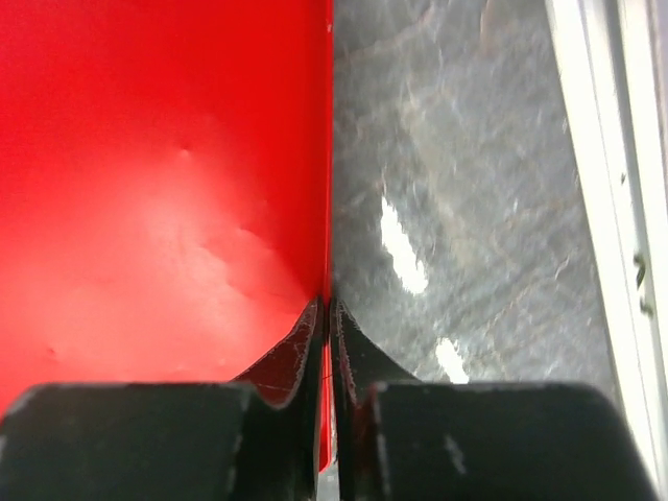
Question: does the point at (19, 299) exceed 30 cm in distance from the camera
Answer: no

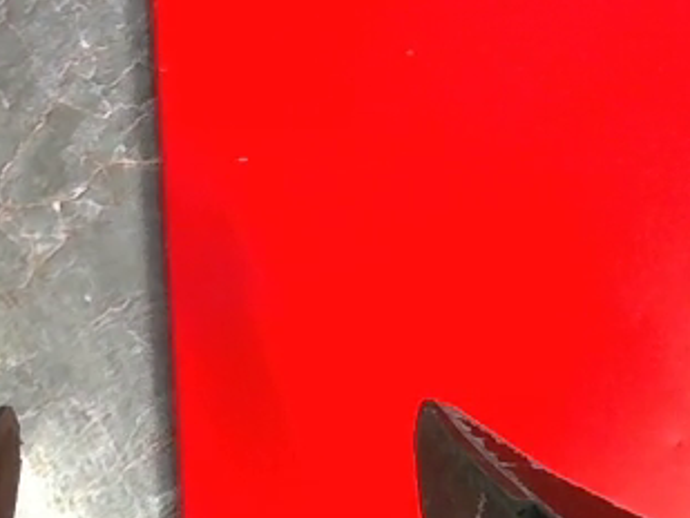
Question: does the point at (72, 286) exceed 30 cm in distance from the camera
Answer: no

